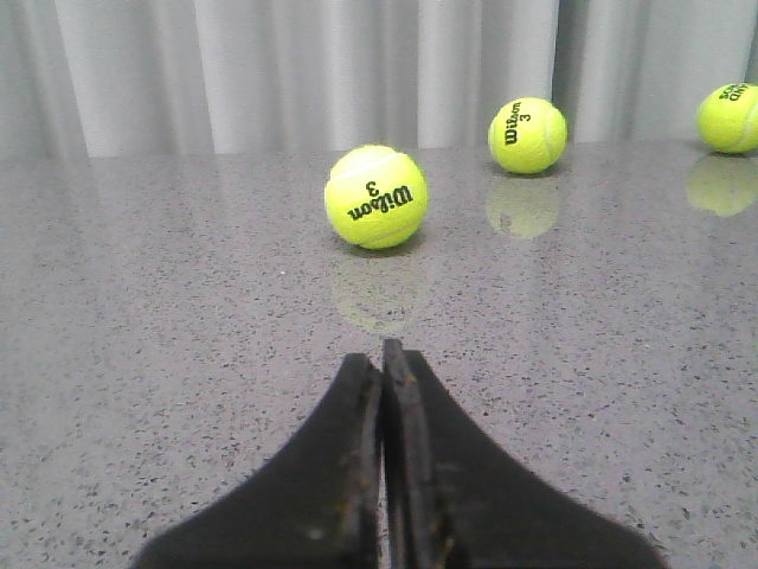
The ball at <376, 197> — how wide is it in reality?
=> about 6.7 cm
